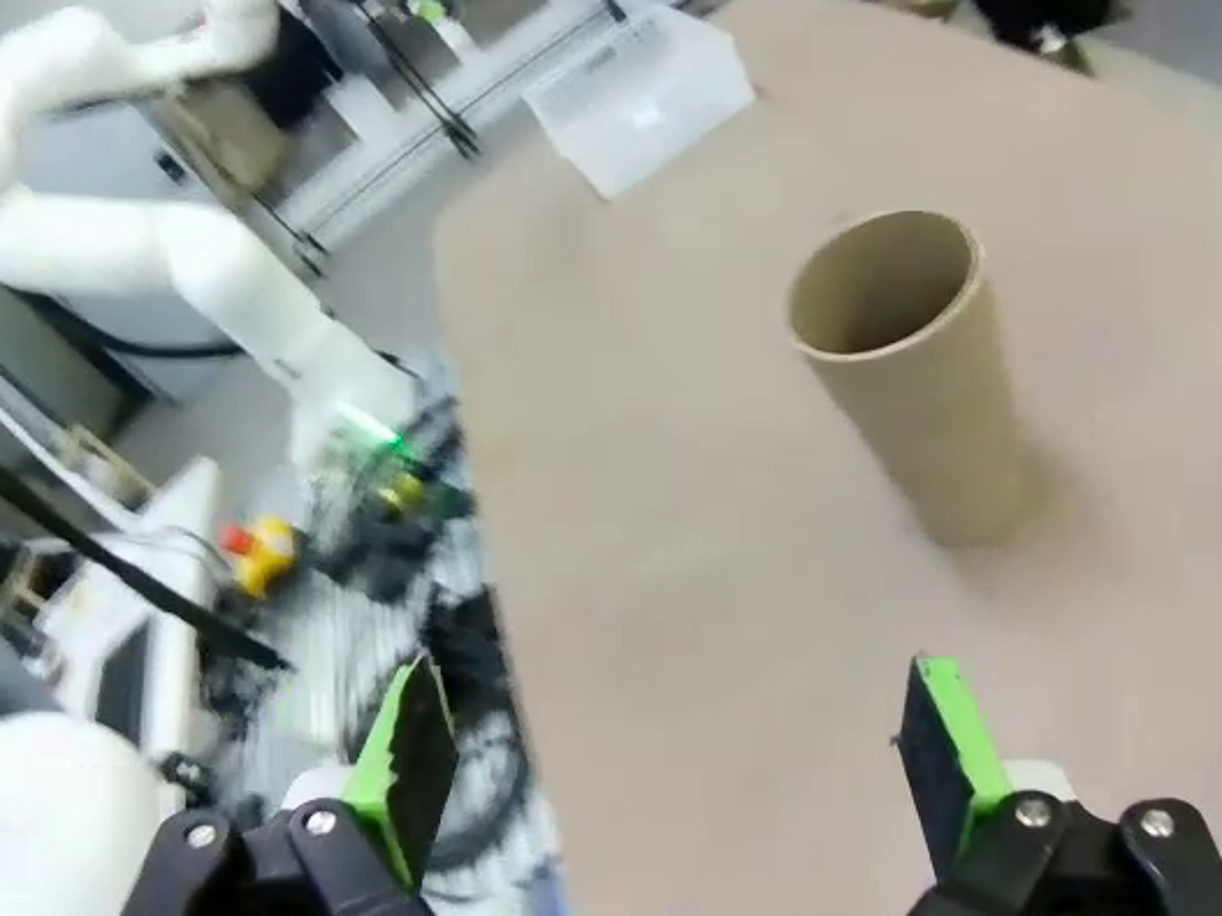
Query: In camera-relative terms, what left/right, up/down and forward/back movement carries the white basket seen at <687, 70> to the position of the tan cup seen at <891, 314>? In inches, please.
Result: 3.3 to the right, 11.6 down and 15.4 back
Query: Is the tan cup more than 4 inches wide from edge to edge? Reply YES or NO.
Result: NO
